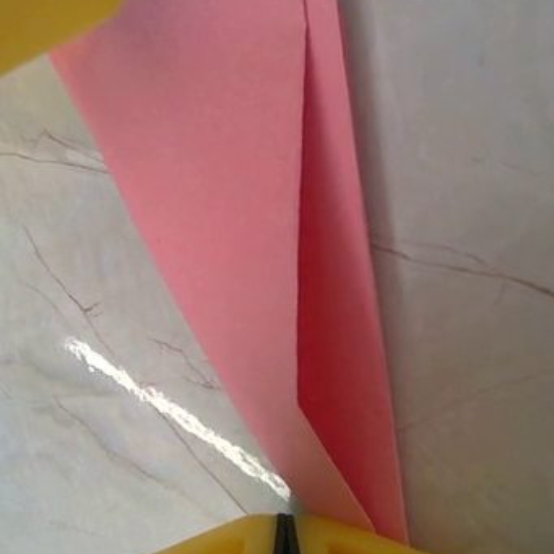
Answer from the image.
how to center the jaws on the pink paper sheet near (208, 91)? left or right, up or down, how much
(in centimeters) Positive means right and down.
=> -1.0, -6.2
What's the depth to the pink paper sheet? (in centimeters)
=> 7.4
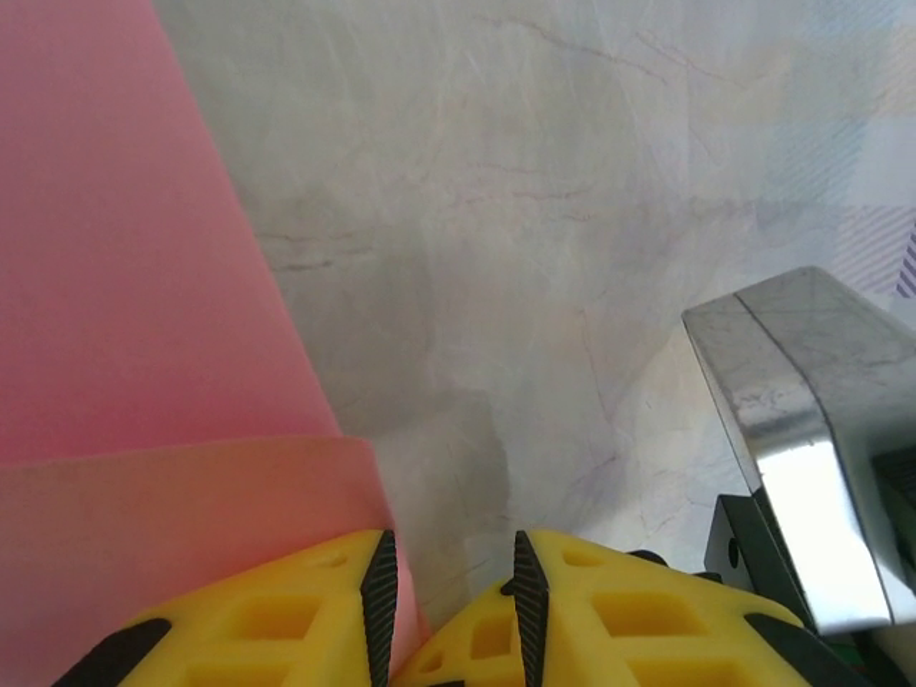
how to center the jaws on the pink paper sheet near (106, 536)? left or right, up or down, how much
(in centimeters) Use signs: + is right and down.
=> -4.7, -1.6
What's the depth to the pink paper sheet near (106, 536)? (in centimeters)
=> 7.5
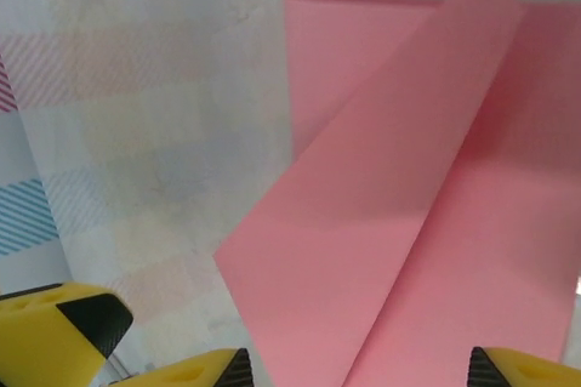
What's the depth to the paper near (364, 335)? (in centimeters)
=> 14.7
